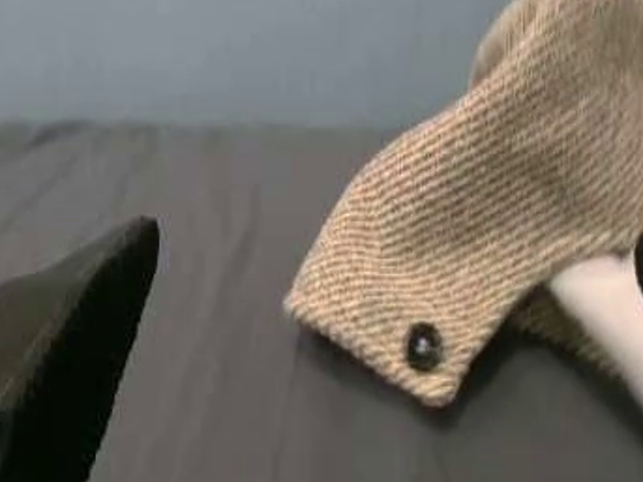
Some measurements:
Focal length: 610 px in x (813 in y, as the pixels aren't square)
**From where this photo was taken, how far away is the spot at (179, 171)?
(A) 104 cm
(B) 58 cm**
B

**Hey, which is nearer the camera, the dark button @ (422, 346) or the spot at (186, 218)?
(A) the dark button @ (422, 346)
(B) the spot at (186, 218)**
A

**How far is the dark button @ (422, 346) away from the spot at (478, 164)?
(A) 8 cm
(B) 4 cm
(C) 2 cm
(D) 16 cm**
A

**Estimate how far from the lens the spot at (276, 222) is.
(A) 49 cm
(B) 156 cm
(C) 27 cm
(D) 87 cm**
A

